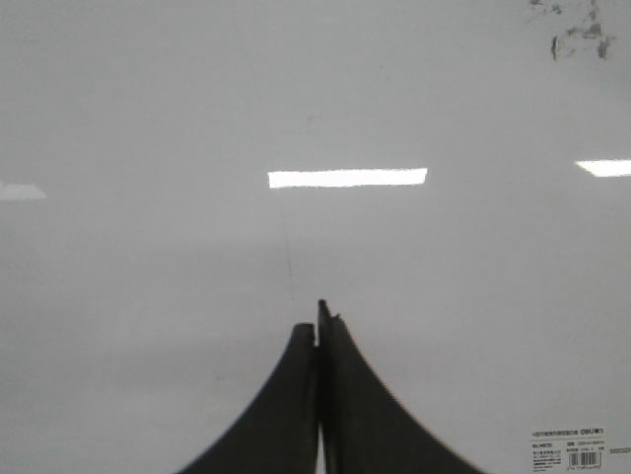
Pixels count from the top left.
(1) Relative distance to fingertips: is the printed label at (x=572, y=449) or the board at (x=149, y=118) closer? Reply in plain English.
Solution: That's the board.
